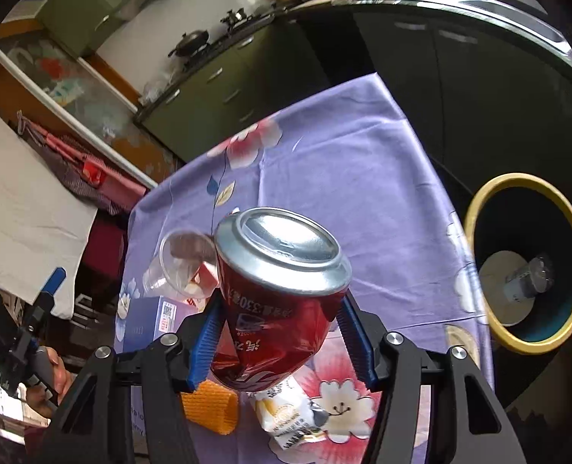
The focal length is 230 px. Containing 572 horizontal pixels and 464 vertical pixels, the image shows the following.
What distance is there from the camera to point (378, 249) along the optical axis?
21.3 centimetres

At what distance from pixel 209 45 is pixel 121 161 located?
1145 millimetres

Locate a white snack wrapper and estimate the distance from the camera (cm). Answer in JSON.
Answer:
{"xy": [291, 415], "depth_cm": 14.5}

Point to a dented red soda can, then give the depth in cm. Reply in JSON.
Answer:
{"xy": [275, 291], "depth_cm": 8.0}

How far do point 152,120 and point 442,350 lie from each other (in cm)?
188.8

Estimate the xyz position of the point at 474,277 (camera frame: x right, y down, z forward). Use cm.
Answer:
(16.5, 3.8, 15.2)

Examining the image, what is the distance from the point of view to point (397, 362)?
5.9cm

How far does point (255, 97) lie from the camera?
5.026 feet

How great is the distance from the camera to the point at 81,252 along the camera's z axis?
81.7 cm

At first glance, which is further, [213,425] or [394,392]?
[213,425]

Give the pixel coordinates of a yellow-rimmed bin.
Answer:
(523, 264)

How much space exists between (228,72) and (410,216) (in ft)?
5.457

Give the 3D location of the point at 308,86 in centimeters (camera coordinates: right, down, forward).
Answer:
(18.5, -115.2, 158.4)

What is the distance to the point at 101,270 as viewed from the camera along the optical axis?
38.52 inches

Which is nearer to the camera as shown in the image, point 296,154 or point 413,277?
point 413,277

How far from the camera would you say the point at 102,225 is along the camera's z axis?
1111 millimetres

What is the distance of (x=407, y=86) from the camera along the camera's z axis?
0.703 metres

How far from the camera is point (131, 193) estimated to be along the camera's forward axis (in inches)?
43.98

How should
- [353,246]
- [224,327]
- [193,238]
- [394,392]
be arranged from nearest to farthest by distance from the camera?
[394,392] → [224,327] → [353,246] → [193,238]

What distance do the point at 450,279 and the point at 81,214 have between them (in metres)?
1.444
